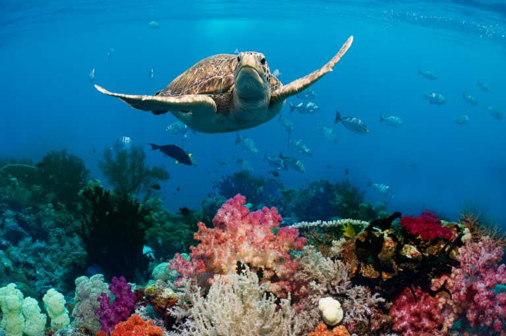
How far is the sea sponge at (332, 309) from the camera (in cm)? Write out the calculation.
Edge pixels: (330, 296), (330, 326)
True size ≈ 23.3 cm
Apparent size = 326 - 296 = 30 px
Focal length ≈ 310 px
Distance from the camera = focal length * true size / apparent size = 310 * 23.3 / 30 = 240.8 cm
